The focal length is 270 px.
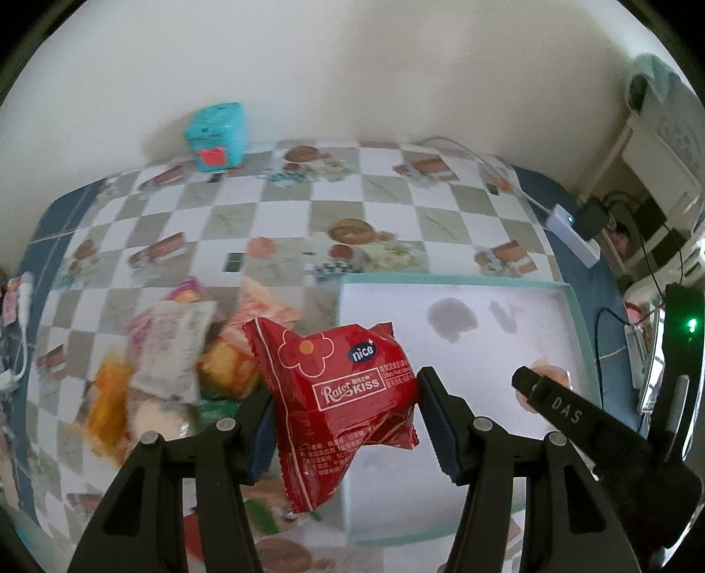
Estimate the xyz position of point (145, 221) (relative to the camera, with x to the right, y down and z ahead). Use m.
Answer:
(-0.298, -0.118, 0.294)

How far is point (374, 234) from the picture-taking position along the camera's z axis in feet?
0.991

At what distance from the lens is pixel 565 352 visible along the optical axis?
25.0cm

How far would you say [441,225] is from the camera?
0.317m

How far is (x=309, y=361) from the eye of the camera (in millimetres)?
97

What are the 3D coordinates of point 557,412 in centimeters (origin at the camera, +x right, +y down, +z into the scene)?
(9.9, 5.3, 9.4)

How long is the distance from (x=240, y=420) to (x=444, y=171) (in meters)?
0.423

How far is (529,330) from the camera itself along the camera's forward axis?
26.0cm

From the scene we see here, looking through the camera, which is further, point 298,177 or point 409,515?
point 298,177

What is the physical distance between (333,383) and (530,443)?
0.072 meters

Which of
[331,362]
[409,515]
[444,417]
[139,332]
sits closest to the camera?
[444,417]

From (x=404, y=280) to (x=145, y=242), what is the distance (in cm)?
33.2

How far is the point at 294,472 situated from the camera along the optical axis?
83 millimetres

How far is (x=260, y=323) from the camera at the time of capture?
0.104 meters

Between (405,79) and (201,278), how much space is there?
0.393 meters

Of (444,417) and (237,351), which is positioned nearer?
(444,417)

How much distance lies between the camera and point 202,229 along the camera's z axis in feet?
0.951

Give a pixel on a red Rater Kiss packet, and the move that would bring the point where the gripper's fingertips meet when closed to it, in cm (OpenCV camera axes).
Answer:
(348, 397), offset (-0.1, -0.1, -3.7)
